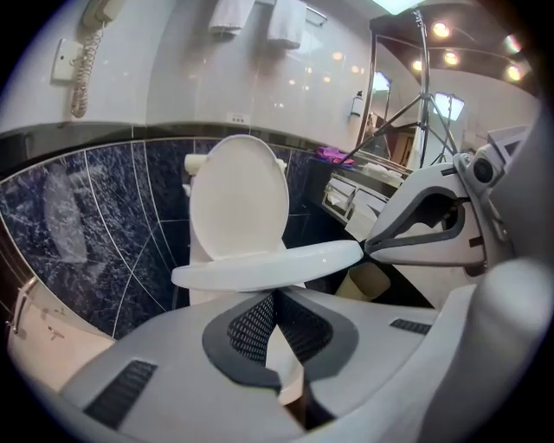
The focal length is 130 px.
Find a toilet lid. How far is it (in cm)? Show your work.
Location: (239, 199)
Edge pixels: (190, 203), (286, 188)
Span in pixels = √((286 - 190)² + (203 - 188)²) = 97 px
Actual span ≈ 33.5 cm
Depth = focal length × actual span / span in pixels = 130 × 33.5 / 97 = 44.9 cm
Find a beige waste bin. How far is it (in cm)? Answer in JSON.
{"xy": [364, 282], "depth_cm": 71.1}
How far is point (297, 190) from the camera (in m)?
0.767
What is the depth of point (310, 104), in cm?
51.4
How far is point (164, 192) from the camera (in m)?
0.516
